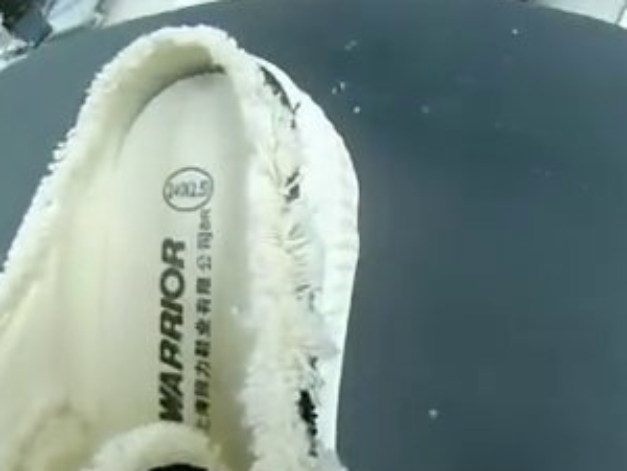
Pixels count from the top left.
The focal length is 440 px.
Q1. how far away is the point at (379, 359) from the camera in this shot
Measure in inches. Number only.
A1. 11.0

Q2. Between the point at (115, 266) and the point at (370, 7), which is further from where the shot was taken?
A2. point at (370, 7)

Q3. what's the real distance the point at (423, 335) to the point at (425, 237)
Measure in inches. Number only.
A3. 2.5

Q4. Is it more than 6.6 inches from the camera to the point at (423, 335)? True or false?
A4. true

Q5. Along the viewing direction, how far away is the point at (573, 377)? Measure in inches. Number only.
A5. 9.4

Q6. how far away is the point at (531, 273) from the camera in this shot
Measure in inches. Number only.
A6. 10.2

